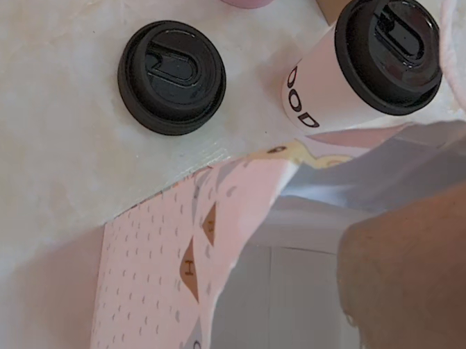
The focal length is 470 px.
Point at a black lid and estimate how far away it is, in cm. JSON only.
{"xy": [172, 72], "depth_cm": 36.9}
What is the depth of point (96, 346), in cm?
30.4
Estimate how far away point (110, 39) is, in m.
0.388
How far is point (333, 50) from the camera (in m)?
0.337
